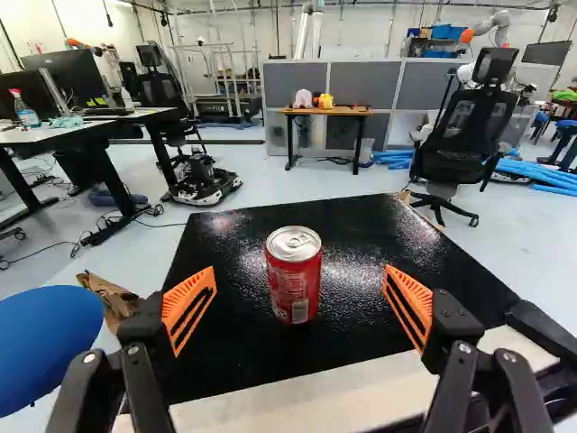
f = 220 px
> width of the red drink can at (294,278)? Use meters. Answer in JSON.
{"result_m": 0.053}
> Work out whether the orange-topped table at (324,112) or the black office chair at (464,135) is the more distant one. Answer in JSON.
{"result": "orange-topped table"}
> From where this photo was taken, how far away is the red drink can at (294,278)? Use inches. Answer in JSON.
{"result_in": 7.9}
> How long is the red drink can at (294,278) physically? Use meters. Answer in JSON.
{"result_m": 0.109}
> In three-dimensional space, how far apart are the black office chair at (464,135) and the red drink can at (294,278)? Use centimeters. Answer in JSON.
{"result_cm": 178.0}
